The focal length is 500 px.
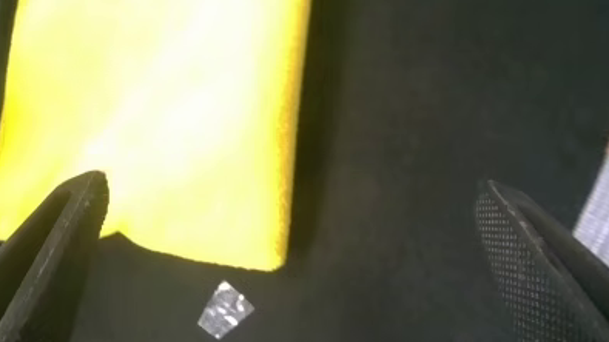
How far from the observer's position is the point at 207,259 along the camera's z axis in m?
0.232

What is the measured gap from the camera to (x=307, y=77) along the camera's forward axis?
0.750 ft

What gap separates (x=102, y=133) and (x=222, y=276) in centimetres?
9.7

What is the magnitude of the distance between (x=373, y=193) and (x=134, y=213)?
11.7 centimetres

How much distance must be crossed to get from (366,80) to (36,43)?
177 millimetres

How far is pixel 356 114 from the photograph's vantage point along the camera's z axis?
222 millimetres

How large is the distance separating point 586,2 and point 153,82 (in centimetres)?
18.2

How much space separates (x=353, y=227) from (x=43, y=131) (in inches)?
6.83

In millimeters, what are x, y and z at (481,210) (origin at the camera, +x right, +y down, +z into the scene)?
(42, 10, 126)

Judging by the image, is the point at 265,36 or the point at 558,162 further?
the point at 265,36

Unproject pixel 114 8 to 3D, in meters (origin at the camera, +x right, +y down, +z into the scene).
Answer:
(-0.095, -0.081, 0.249)

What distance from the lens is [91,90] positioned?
0.254m

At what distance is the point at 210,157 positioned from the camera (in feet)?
0.761

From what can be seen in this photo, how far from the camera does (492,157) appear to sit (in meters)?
0.207

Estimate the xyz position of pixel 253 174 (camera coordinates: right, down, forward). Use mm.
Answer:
(-23, 2, 226)

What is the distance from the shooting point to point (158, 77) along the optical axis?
24.2 cm

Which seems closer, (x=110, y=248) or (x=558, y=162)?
(x=558, y=162)

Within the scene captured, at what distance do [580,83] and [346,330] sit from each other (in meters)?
0.134

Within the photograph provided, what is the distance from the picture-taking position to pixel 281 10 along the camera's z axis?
8.78 inches

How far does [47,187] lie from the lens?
0.259 m

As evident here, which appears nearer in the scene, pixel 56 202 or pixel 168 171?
pixel 56 202

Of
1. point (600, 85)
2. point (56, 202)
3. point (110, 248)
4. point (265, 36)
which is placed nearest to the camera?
point (56, 202)

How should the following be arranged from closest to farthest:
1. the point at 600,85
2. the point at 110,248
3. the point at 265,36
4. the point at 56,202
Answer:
the point at 56,202, the point at 600,85, the point at 265,36, the point at 110,248
